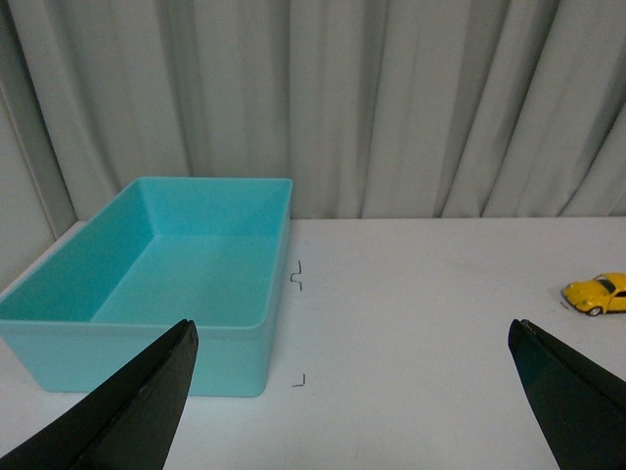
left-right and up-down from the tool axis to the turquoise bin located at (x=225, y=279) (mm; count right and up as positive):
[-126, -241]
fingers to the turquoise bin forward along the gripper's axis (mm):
355
